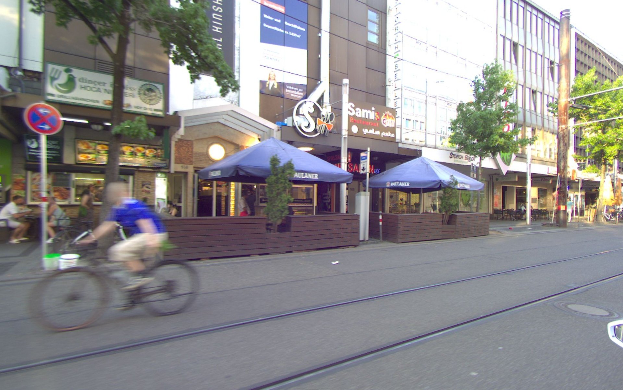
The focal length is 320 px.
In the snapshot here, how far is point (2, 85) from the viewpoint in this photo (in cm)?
917

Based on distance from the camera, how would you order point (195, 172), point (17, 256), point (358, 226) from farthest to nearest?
point (195, 172) > point (358, 226) > point (17, 256)

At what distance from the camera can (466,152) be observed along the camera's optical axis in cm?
1783

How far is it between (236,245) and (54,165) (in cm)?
700

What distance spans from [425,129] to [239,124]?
1239cm

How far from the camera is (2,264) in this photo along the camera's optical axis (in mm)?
6372

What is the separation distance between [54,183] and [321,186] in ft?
37.9

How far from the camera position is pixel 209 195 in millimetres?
16420

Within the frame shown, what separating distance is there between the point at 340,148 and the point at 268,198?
15.5 feet

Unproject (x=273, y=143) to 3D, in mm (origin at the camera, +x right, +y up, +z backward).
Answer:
(-1315, 1666, -10371)

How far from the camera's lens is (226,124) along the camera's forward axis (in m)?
13.2

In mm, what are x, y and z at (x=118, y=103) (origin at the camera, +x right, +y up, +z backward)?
(-4702, 2162, -7674)

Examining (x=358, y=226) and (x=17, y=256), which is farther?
(x=358, y=226)

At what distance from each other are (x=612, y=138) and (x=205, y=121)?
28.3 metres

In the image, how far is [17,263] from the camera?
6.59 metres

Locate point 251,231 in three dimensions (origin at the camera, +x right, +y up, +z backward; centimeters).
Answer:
(-165, -87, -839)

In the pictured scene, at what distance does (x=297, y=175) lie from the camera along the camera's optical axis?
9313 millimetres

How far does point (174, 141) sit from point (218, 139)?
1.69m

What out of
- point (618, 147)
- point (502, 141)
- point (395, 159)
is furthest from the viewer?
point (618, 147)

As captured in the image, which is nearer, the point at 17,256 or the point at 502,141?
the point at 17,256

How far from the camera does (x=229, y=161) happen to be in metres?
9.06

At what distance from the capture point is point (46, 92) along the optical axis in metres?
8.27

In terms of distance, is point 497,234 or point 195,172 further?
point 497,234
